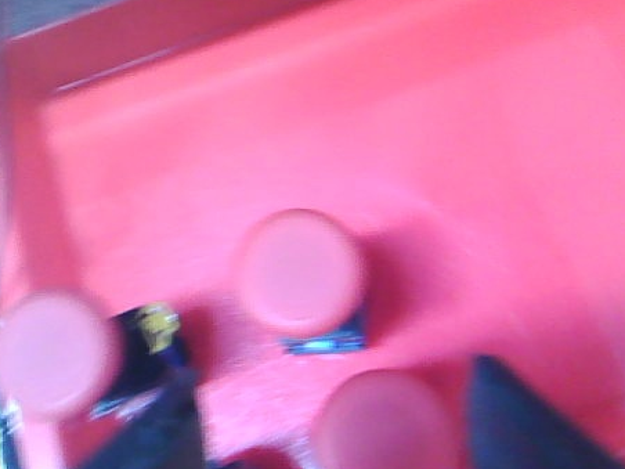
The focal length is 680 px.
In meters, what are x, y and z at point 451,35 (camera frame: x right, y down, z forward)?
(0.060, -0.085, 0.291)

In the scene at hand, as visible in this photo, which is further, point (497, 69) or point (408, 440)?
point (497, 69)

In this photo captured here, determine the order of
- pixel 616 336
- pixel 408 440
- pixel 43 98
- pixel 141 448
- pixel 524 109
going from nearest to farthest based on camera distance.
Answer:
pixel 141 448 < pixel 408 440 < pixel 616 336 < pixel 524 109 < pixel 43 98

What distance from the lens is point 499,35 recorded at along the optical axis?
28.8 centimetres

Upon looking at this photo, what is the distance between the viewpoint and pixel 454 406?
0.331 ft

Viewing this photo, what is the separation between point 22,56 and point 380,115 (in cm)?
14.5

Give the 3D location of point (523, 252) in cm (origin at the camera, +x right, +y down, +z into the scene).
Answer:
(8.2, 0.7, 26.4)

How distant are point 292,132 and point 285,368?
9.8 cm

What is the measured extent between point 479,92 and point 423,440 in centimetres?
16.0

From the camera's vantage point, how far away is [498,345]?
0.26 metres

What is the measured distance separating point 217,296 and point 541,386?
128 millimetres

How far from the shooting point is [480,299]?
26.1cm

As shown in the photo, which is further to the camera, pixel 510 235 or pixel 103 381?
pixel 510 235

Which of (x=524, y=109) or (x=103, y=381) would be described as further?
(x=524, y=109)

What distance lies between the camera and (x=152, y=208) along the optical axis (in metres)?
0.29

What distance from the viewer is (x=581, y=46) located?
28.3cm

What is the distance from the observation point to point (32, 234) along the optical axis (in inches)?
10.48

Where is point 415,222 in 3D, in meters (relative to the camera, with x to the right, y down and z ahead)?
(0.041, -0.005, 0.272)

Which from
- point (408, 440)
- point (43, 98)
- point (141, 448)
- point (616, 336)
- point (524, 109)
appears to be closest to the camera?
point (141, 448)

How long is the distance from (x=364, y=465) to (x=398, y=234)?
0.373ft

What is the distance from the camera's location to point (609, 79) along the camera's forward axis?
0.910 ft

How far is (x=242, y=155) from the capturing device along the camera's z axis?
288 millimetres

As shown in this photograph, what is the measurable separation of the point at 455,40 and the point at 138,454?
0.810ft
